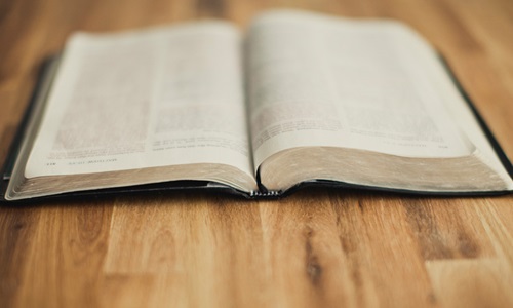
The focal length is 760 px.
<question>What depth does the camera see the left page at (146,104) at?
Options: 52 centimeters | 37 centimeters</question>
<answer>52 centimeters</answer>
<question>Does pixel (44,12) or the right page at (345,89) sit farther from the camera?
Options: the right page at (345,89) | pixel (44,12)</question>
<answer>pixel (44,12)</answer>
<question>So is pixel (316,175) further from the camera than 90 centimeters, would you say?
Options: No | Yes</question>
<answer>No</answer>
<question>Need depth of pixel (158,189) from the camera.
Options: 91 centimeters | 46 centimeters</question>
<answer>46 centimeters</answer>
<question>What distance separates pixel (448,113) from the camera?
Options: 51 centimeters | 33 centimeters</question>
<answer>51 centimeters</answer>
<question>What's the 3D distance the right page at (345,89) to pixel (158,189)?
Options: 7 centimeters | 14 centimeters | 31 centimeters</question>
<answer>14 centimeters</answer>
